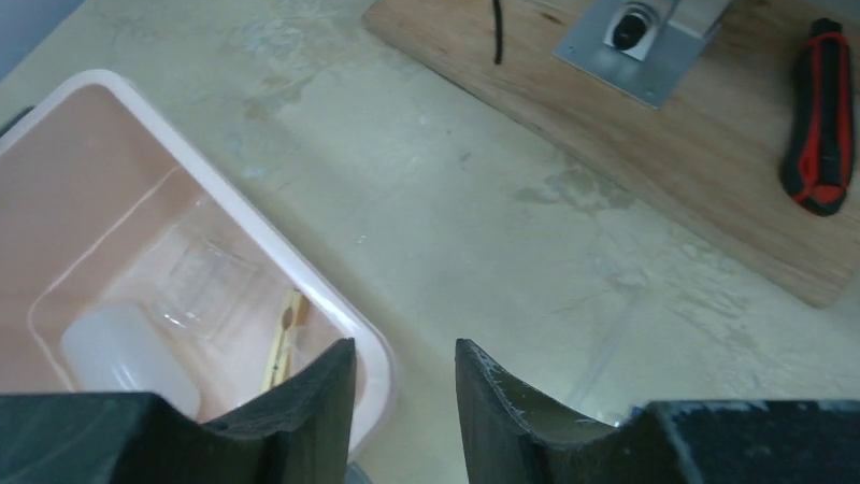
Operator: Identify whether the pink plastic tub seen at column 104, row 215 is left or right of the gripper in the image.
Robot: Left
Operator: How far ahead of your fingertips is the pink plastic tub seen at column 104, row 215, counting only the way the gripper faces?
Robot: ~188mm
